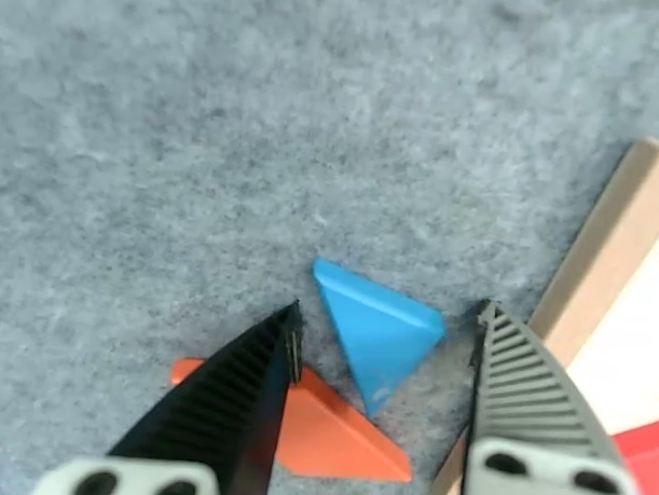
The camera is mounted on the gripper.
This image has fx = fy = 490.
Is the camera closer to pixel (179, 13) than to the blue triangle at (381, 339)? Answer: yep
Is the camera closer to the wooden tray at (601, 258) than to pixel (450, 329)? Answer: yep
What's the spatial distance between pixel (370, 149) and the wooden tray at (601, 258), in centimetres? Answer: A string stretched from pixel (370, 149) to the wooden tray at (601, 258) would measure 5.2 cm.
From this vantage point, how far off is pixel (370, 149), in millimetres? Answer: The estimated depth of pixel (370, 149) from the camera is 97 mm.
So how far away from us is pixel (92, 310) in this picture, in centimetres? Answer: Pixel (92, 310) sits 12.1 cm from the camera.
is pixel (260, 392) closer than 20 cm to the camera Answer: yep
